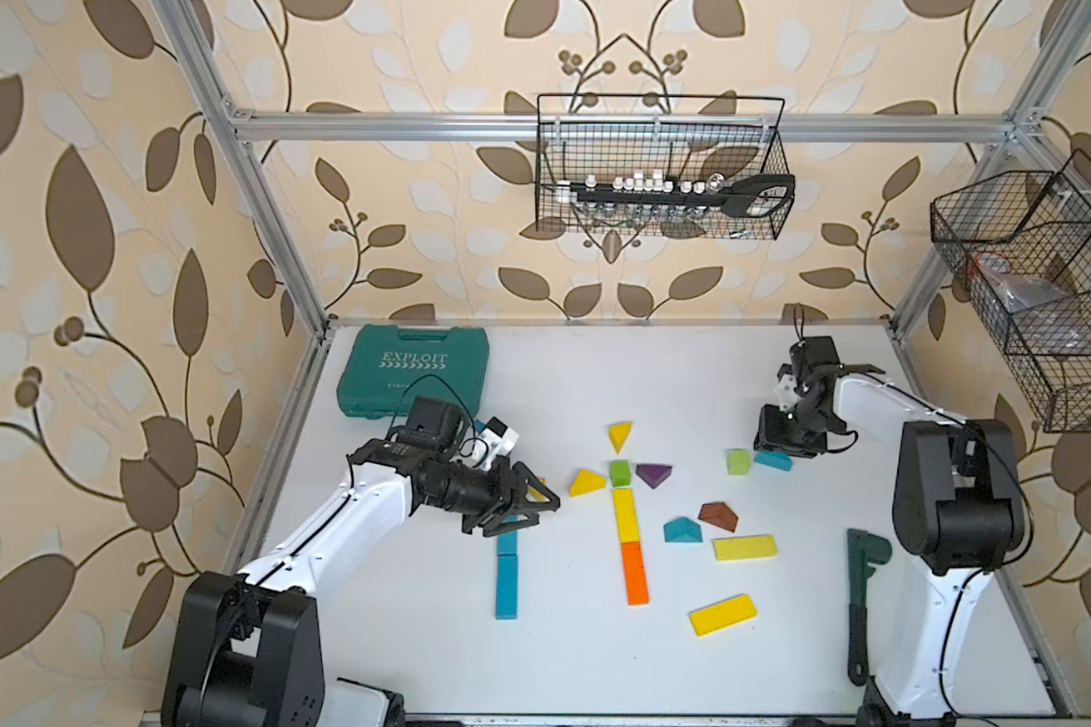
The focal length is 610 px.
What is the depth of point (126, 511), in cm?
75.3
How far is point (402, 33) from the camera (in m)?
0.85
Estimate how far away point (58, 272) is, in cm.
65.7
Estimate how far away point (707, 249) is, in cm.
113.8
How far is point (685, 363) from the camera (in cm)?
119.5
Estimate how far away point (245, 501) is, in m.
1.03
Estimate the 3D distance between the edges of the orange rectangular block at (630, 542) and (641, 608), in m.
0.09
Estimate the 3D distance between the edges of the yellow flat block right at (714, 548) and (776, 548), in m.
0.09
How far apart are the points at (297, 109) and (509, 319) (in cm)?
51.9
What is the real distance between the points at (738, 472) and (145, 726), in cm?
90.3
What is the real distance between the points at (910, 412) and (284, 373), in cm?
105.9
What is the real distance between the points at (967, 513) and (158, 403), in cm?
95.2
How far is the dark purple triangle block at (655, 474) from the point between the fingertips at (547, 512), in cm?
24.3
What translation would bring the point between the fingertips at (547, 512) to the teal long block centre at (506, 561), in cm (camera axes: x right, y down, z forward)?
-6.6, 9.3, 10.2
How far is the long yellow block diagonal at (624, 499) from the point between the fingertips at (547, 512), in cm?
21.2
